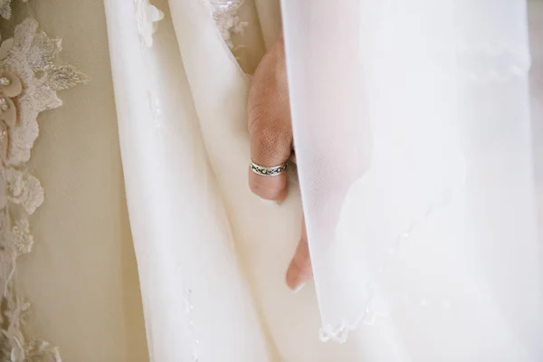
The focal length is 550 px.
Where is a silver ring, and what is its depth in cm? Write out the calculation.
Location: (268, 169)
Endpoints: (251, 169), (285, 169)
Apparent size = 285 - 251 = 34 px
True size ≈ 2.0 cm
Depth = focal length × true size / apparent size = 550 × 2.0 / 34 = 32.4 cm
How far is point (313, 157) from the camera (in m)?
0.290
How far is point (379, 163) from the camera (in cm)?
29.5
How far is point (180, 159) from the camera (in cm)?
34.5
